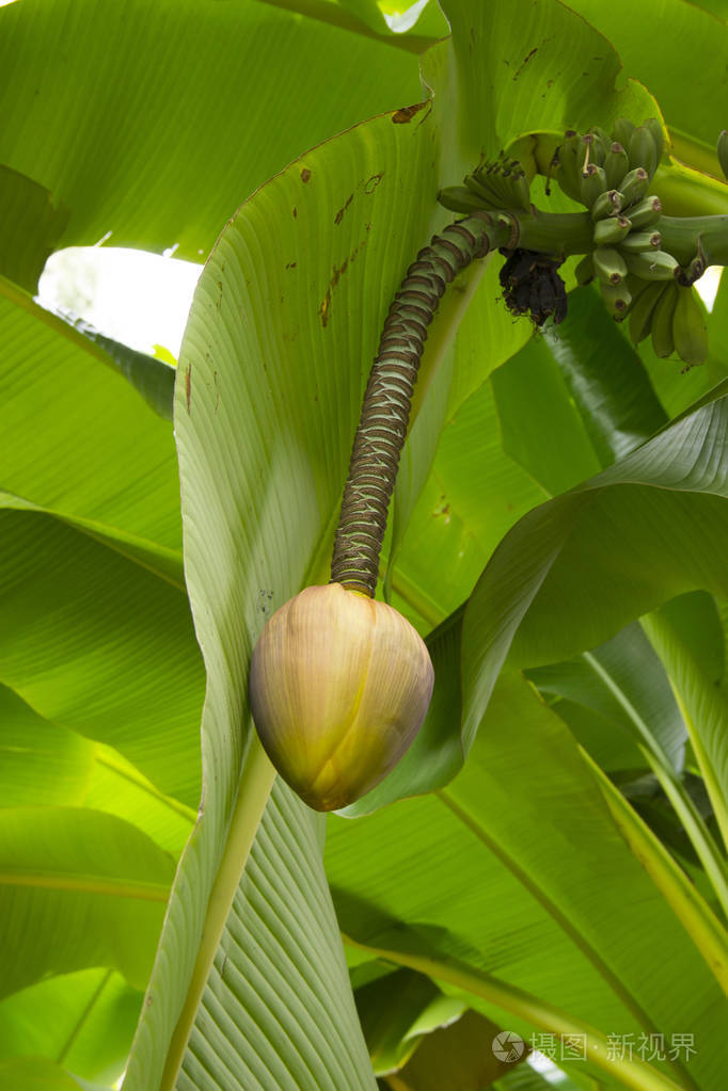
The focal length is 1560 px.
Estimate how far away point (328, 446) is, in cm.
130.2
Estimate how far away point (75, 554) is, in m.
1.99
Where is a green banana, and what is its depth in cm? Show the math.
Location: (689, 327)
Edge pixels: (684, 288), (693, 364)
Apparent size = sqrt((693 - 684)**2 + (364 - 288)**2) = 77 px
Actual size ~ 7.5 cm
Depth = focal length * actual size / apparent size = 1560 * 7.5 / 77 = 151.9 cm
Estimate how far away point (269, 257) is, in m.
1.18
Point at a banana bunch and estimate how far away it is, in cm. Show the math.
Location: (633, 238)
Edge pixels: (596, 129), (685, 363)
Apparent size = sqrt((685 - 596)**2 + (363 - 129)**2) = 250 px
Actual size ~ 23.2 cm
Depth = focal length * actual size / apparent size = 1560 * 23.2 / 250 = 144.8 cm
